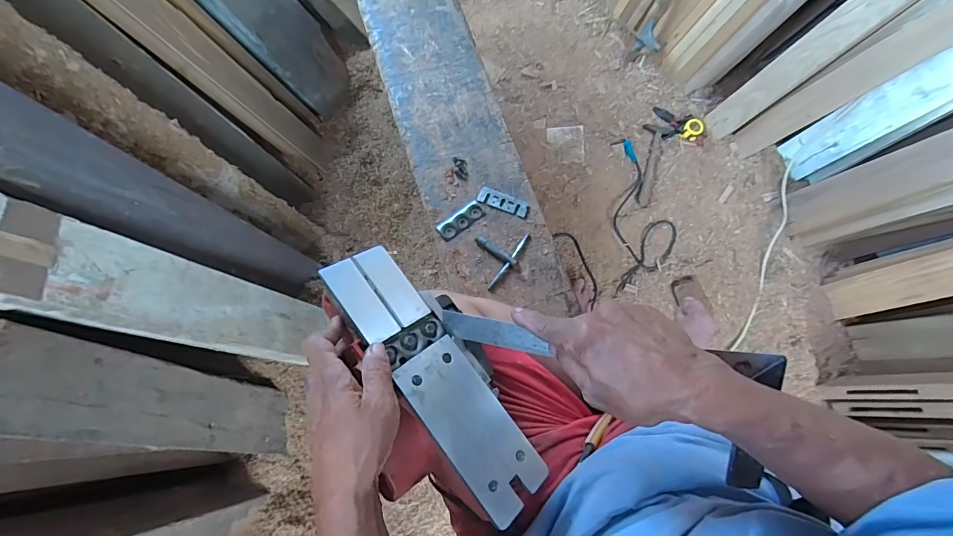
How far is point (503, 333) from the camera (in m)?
0.413
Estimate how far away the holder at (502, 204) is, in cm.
69.3
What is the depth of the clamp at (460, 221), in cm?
69.0
